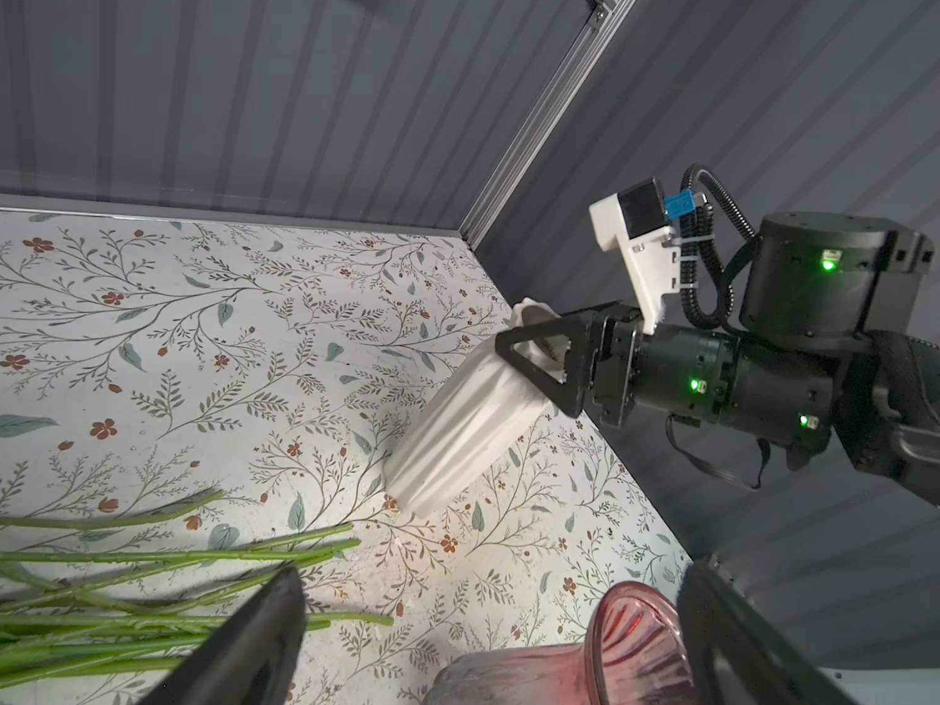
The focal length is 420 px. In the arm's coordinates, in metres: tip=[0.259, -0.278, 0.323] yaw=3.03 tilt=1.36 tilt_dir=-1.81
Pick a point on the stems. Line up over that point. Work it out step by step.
Stems: at (158, 556)
Spot straight below the gripper: below the image
Offset right in the image ~ -0.095 m
Offset up in the image ~ 0.104 m
Image right, in the arm's axes = (cos(yaw), sin(yaw)) = (cos(3.03), sin(3.03)) = (-0.994, 0.111)
Image up, in the arm's axes = (-sin(yaw), cos(yaw)) = (-0.111, -0.994)
Move = offset right * image right + offset up * image up = -0.095 * (-0.994, 0.111) + 0.104 * (-0.111, -0.994) = (0.083, -0.114) m
Goal = tip + move = (0.259, -0.278) + (0.083, -0.114) = (0.342, -0.392) m
Length of the move = sqrt(0.083**2 + (-0.114)**2) = 0.141 m
Already lined up (within 0.02 m)? 0.141 >= 0.02, so no
